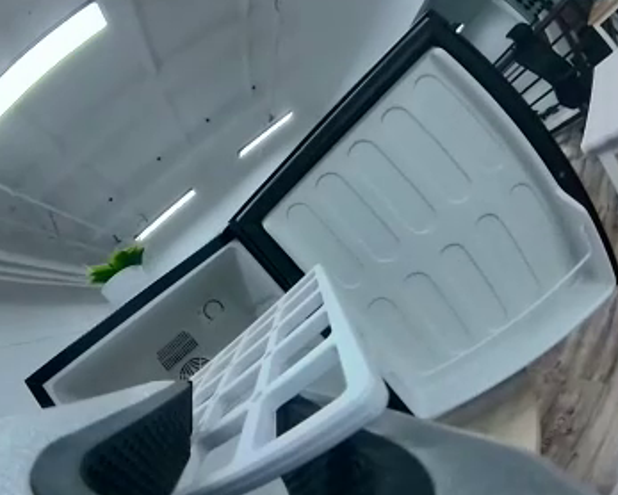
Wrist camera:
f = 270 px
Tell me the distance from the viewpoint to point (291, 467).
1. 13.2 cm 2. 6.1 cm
2
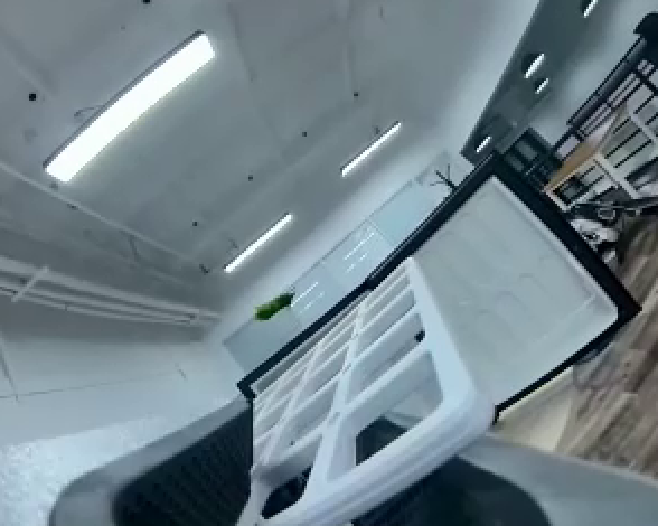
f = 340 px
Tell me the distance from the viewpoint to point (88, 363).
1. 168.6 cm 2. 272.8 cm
2
